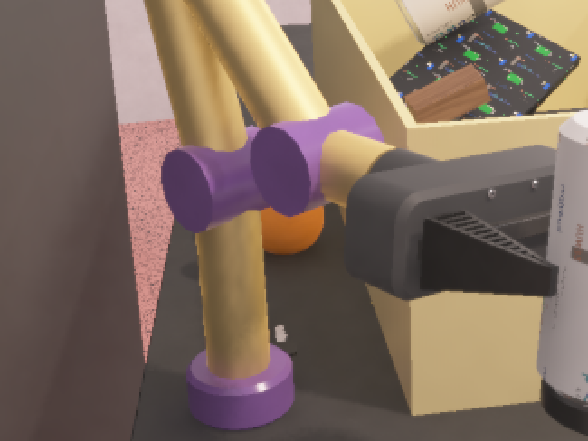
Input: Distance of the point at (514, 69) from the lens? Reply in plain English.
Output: Estimated at 1.21 meters.
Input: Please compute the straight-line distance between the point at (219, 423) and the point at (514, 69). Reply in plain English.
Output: They're about 0.54 meters apart.
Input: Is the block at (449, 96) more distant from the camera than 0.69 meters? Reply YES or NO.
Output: YES.
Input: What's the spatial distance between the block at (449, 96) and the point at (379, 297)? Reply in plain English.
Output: About 0.24 meters.
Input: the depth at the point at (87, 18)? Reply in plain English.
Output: Looks like 1.79 meters.
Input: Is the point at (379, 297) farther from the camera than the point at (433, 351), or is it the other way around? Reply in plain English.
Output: Looks like the point at (379, 297).
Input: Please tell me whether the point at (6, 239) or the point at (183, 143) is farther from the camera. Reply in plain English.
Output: The point at (6, 239), by depth.
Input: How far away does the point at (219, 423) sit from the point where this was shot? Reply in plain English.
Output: 0.85 meters.
